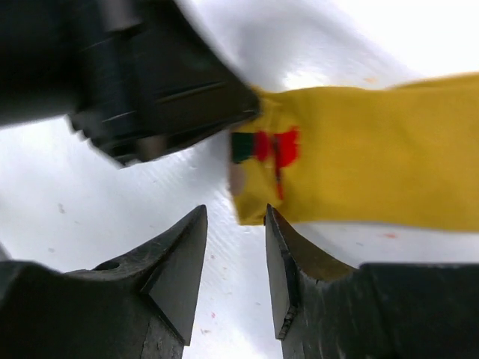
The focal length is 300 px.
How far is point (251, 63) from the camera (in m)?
0.199
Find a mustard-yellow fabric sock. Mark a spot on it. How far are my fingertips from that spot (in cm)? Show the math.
Where the fingertips would meet: pixel (235, 214), depth ≈ 14.9 cm
Mustard-yellow fabric sock: pixel (330, 153), depth ≈ 17.4 cm
Forward = object depth − fingertip depth = 17.4 − 14.9 = 2.5 cm
Right of the fingertips ≈ 5.5 cm
Down from the fingertips ≈ -3.3 cm
Straight-line distance = √(forward² + right² + down²) = √(2.5² + 5.5² + (-3.3)²) = 6.9 cm
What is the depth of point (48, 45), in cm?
9.3
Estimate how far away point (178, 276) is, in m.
0.091
